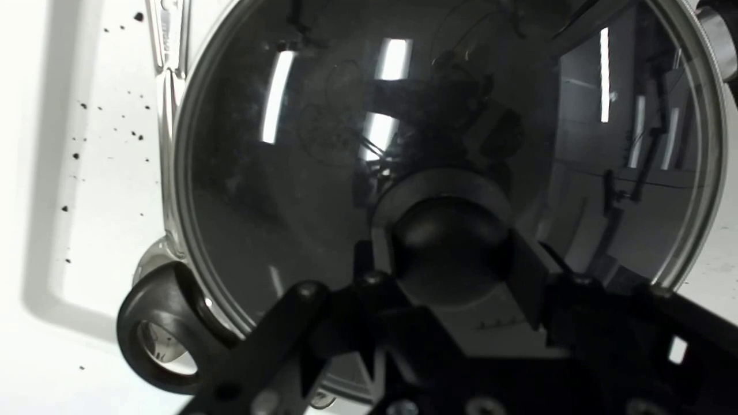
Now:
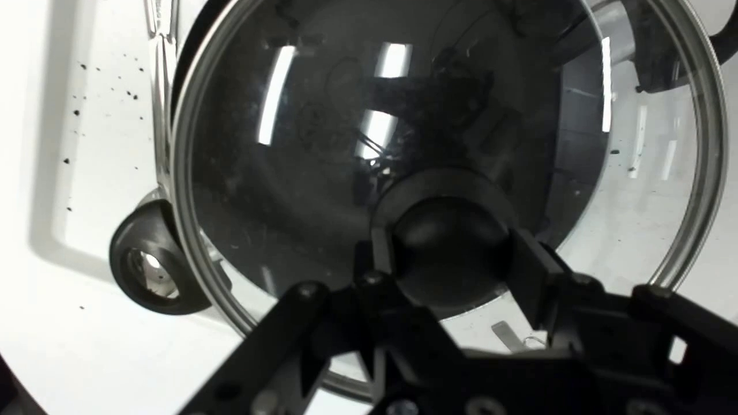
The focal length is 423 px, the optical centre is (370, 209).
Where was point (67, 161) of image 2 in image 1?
[65, 209]
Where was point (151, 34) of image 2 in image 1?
[158, 69]
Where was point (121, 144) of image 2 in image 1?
[124, 188]
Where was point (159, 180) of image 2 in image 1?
[167, 227]
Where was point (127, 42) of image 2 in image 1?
[131, 78]
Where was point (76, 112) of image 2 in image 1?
[75, 155]
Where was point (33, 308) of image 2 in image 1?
[27, 370]
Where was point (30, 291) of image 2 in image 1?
[24, 351]
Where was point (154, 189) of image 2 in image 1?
[162, 238]
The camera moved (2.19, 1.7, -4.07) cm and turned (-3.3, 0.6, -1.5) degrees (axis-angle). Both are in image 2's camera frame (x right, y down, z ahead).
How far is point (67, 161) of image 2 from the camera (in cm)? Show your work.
Match in image 1: (65, 209)
Lens distortion: small
Corrected for the turn = (65, 209) rotated by (3.3, -0.6, 1.5) degrees = (58, 176)
Parallax in y = 176 - 161 = 15 px
Pixels from centre = 176 - 209 = -33 px
Depth = (focal length * move down - pixels from centre * move ahead) / parallax = (423 * 1.7 - (-33) * (-4.07)) / 15 = (719.1 - 134.31) / 15 = 584.79 / 15 = 39.0 cm
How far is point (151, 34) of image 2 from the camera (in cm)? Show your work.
Match in image 1: (158, 69)
Lens distortion: small
Corrected for the turn = (158, 69) rotated by (3.3, -0.6, 1.5) degrees = (152, 35)
Parallax in x = 152 - 151 = 1 px, too small to triangulate
Estimated depth ~ 34.2 cm
